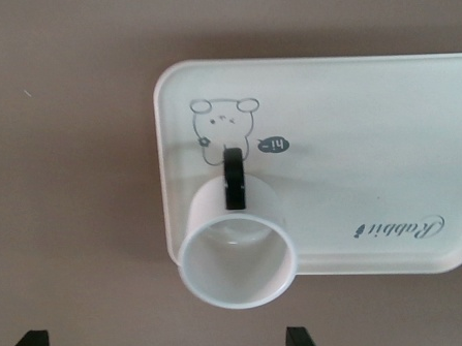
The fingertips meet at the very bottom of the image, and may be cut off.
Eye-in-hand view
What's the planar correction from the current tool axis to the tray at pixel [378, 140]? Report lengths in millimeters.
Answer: 173 mm to the right, 85 mm up
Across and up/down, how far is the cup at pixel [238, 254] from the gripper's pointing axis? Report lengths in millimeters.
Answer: 53 mm to the right, 27 mm down
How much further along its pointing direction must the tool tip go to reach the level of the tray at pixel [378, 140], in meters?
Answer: 0.20 m
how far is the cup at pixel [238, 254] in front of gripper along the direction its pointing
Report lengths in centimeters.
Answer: 24 cm
